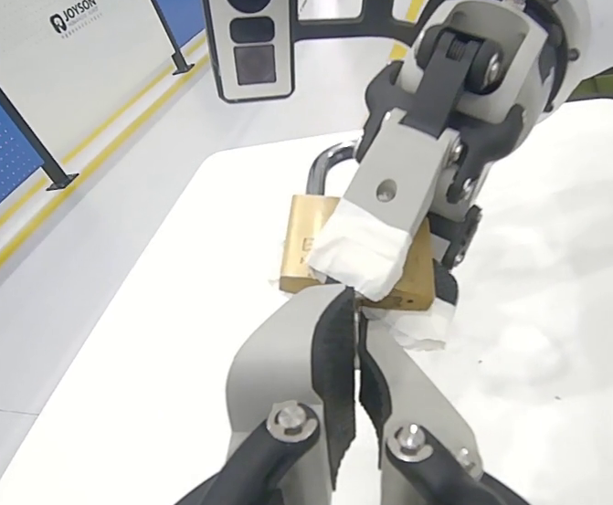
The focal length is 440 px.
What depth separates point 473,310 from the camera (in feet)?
1.16

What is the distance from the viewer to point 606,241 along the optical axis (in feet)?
1.21

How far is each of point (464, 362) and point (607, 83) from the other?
165.5cm

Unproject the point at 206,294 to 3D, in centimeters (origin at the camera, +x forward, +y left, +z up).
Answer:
(47.5, 10.5, -4.5)

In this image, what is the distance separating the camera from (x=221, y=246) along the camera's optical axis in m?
0.54

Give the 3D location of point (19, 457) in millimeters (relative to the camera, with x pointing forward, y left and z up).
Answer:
(383, 254, -179)

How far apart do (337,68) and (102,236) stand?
1712 mm

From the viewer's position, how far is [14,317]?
1.73 meters

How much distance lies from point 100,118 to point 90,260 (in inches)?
51.02

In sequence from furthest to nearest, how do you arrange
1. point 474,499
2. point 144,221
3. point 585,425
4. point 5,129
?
point 5,129
point 144,221
point 585,425
point 474,499

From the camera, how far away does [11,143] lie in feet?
7.56

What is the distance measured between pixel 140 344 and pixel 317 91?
2.43 metres

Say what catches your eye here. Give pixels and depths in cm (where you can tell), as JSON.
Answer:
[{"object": "steel shackle", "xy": [324, 170]}, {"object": "white table", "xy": [587, 405], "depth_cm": 26.2}]

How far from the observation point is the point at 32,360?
152.7cm

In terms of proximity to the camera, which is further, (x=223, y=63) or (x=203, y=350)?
(x=203, y=350)

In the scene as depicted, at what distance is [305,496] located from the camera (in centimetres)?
7.8

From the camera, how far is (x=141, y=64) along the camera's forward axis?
3152 millimetres

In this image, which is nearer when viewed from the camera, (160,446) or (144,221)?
(160,446)
